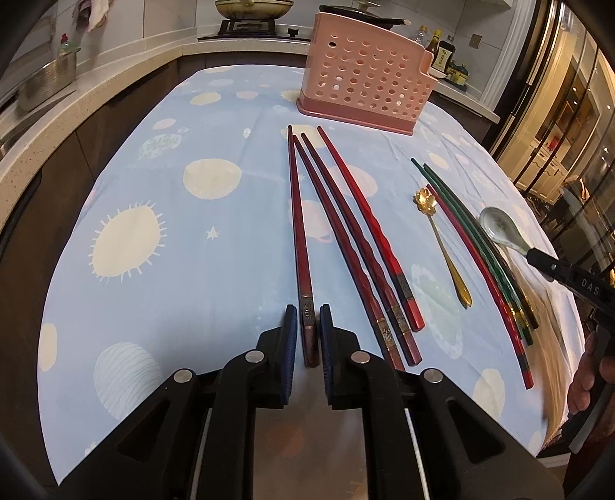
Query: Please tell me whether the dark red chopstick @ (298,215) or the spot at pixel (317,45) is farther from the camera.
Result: spot at pixel (317,45)
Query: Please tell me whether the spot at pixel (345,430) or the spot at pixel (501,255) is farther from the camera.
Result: spot at pixel (501,255)
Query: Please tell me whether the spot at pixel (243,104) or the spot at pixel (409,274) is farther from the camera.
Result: spot at pixel (243,104)
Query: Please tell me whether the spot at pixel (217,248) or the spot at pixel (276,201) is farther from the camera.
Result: spot at pixel (276,201)
